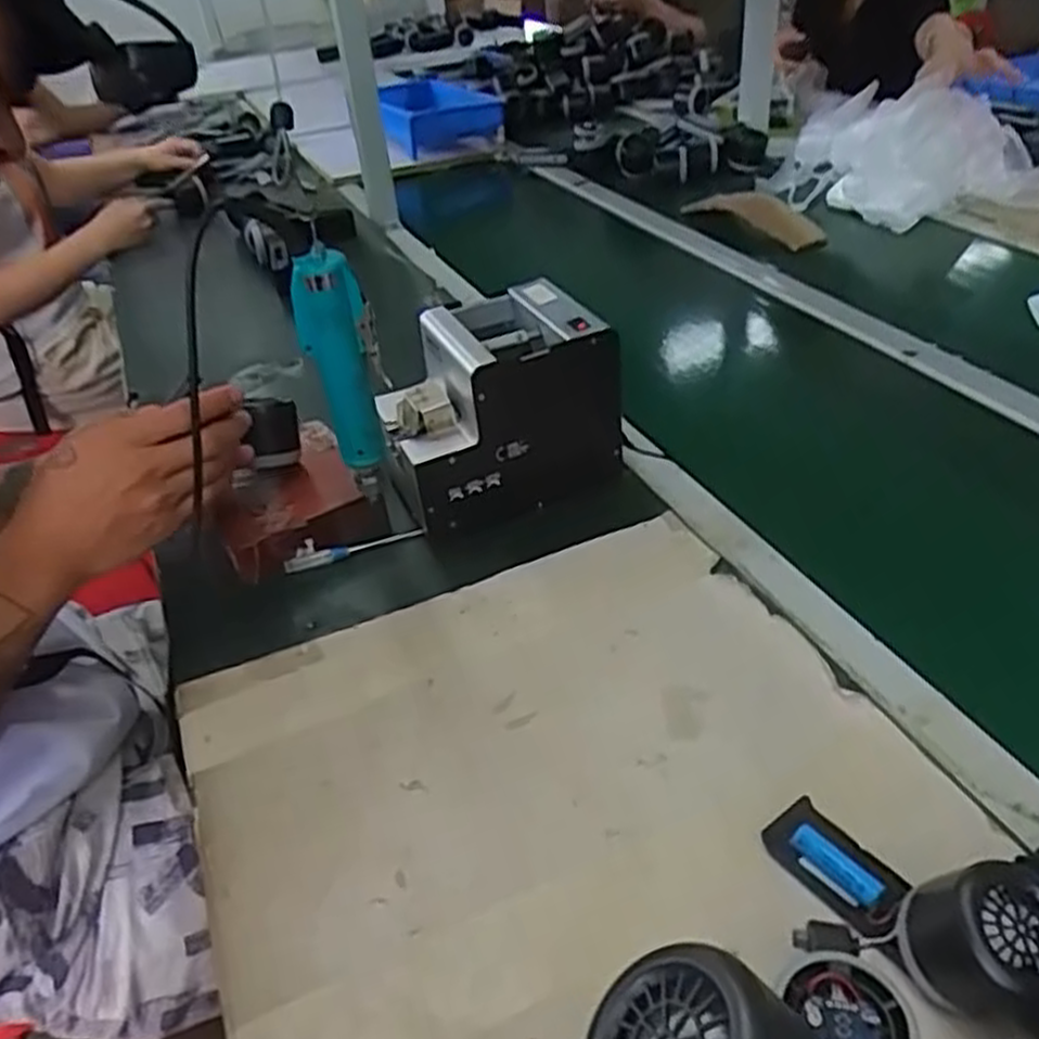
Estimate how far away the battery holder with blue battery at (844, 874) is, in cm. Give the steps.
Edges: (773, 819), (893, 922)
Real size ≈ 8.2 cm
Size in the image = √((893 − 773)² + (922 − 819)²) = 158 px
Focal length ≈ 860 px
Depth = focal length × real size ÷ size in the image = 860 × 8.2 ÷ 158 = 44.6 cm
